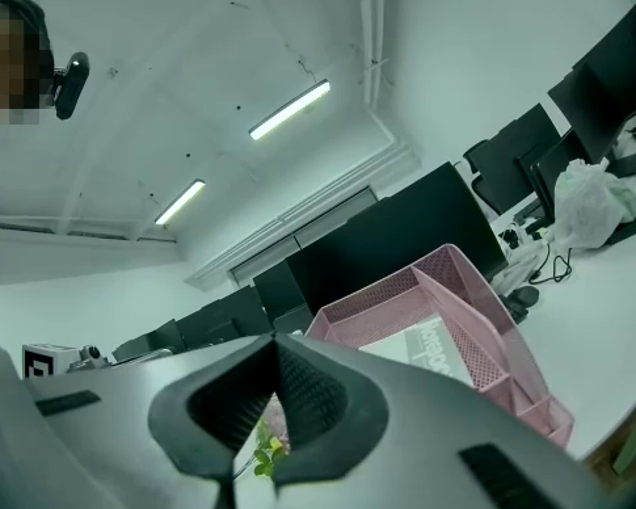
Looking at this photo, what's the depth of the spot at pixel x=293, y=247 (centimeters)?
371.8
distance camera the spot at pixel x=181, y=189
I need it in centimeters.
277.2
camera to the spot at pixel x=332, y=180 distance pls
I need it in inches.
116.9
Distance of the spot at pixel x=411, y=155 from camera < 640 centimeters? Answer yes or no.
Yes
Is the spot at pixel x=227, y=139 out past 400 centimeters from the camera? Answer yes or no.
No
